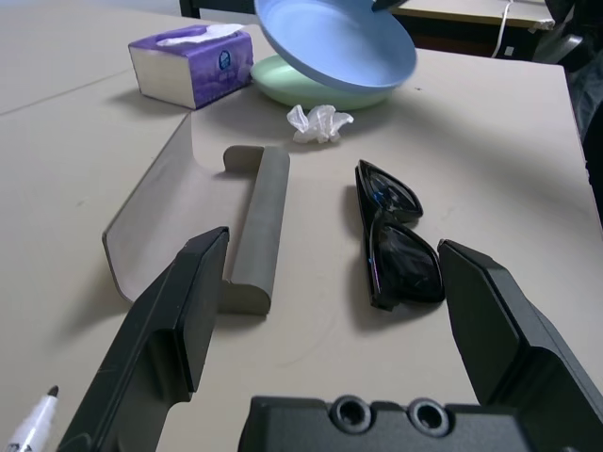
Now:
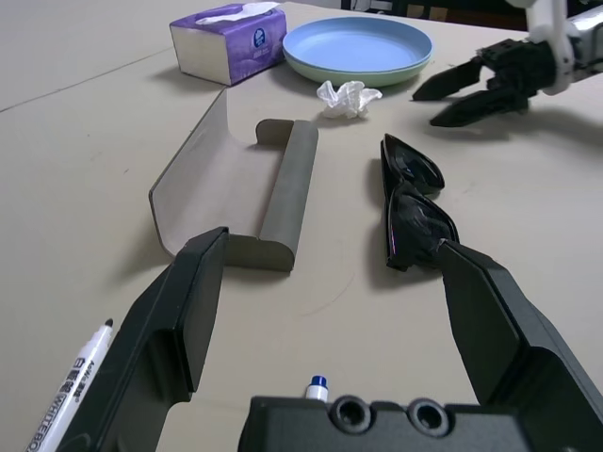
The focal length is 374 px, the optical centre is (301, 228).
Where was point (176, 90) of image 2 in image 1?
[136, 114]
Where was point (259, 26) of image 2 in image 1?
[224, 49]
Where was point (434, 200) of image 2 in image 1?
[414, 229]
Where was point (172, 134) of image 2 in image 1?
[132, 161]
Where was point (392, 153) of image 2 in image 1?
[368, 181]
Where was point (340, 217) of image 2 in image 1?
[317, 250]
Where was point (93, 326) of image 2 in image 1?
[34, 395]
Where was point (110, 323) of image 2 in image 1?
[55, 392]
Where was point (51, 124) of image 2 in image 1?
out of view
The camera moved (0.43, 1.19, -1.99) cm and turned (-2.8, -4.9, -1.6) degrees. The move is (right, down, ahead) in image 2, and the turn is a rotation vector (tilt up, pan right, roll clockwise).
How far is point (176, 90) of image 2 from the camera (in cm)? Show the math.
Same point in image 1: (136, 114)
Lens distortion: small
With the camera's turn undone = (136, 114) rotated by (2.8, 4.9, 1.6) degrees = (174, 94)
Parallax in y = 94 - 90 = 4 px, too small to triangulate
Depth: about 44.2 cm
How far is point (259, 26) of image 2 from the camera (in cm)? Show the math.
Same point in image 1: (224, 49)
Lens distortion: small
With the camera's turn undone = (224, 49) rotated by (2.8, 4.9, 1.6) degrees = (261, 27)
Parallax in x = 261 - 259 = 2 px, too small to triangulate
Depth: about 44.6 cm
